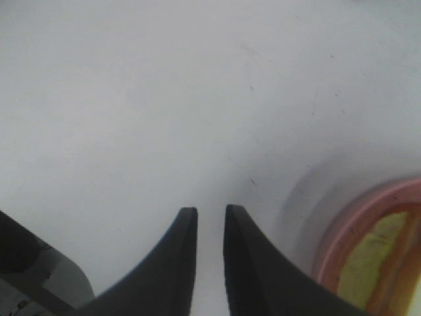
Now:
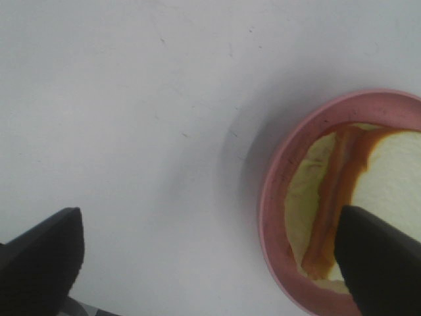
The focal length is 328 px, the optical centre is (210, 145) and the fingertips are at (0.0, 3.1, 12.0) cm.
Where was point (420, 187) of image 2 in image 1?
out of view
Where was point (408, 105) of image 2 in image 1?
out of view
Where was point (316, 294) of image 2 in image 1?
out of view
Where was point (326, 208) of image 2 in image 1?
[384, 288]
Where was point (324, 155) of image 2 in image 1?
[391, 233]
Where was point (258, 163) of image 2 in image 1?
[319, 225]
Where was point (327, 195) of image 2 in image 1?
[387, 276]
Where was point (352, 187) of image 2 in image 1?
[417, 278]
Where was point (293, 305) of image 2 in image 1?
out of view
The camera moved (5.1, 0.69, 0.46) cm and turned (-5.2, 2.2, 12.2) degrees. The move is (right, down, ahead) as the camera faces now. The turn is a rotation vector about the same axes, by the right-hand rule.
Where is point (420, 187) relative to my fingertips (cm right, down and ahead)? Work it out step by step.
Same point in image 1: out of view, so can't triangulate
Depth ≈ 26.5 cm
Right of the camera ≈ 16.7 cm
Down from the camera ≈ 3.4 cm
Offset = (right, down, depth) − fingertips = (16.7, 3.4, 26.5) − (0.0, 3.1, 12.0) = (16.7, 0.3, 14.5) cm
Between the fingers? no
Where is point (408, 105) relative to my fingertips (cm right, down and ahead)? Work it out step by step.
Same point in image 1: out of view, so can't triangulate
Depth ≈ 28.5 cm
Right of the camera ≈ 17.0 cm
Down from the camera ≈ -3.4 cm
Offset = (right, down, depth) − fingertips = (17.0, -3.4, 28.5) − (0.0, 3.1, 12.0) = (17.0, -6.5, 16.5) cm
Between the fingers? no
